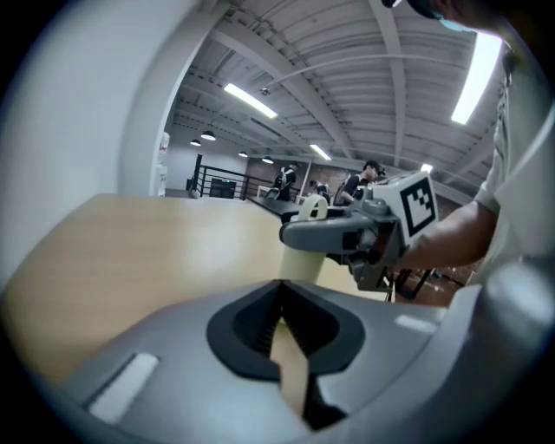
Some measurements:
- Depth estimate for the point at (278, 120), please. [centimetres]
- 347.3 centimetres
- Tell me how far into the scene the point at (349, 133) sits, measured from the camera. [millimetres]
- 2906 millimetres
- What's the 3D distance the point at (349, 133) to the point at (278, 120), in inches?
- 82.6 inches
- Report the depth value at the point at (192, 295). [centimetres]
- 18.2 centimetres
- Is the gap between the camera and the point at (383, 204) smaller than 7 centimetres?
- Nope
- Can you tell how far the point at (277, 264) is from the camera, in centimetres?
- 35.7 centimetres
